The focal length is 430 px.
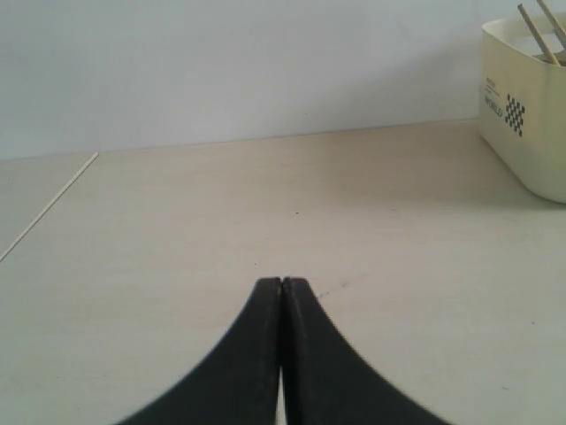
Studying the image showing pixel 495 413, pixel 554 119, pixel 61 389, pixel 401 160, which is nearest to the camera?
pixel 495 413

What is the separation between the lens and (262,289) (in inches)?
4.23

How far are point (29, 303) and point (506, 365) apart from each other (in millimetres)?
417

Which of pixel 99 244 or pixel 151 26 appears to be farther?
pixel 151 26

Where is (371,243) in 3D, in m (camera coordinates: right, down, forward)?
(0.090, 0.051, 0.435)

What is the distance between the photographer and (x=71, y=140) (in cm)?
71.5

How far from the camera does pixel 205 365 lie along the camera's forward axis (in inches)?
2.94

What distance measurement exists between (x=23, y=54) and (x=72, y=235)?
1.009 ft

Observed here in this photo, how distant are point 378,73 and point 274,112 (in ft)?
0.528

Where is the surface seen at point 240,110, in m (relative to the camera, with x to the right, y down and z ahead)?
(-0.063, -0.126, 0.666)

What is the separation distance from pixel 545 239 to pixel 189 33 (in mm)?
498

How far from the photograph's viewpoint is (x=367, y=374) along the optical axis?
7.3 centimetres

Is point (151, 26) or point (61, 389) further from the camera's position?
point (151, 26)

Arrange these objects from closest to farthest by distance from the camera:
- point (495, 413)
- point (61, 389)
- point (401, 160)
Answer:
point (495, 413), point (61, 389), point (401, 160)

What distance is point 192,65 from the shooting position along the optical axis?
63.2 centimetres

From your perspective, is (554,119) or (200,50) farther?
(200,50)

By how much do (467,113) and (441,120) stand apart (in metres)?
0.036

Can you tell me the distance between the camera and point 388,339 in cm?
33.4

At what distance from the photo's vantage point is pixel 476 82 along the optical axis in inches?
24.43

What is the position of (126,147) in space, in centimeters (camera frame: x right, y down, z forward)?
(-25.4, -7.4, 71.5)

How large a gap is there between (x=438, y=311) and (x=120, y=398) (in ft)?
0.824

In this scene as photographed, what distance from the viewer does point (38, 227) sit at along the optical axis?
54.4 cm

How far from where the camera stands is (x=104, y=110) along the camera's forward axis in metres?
0.681
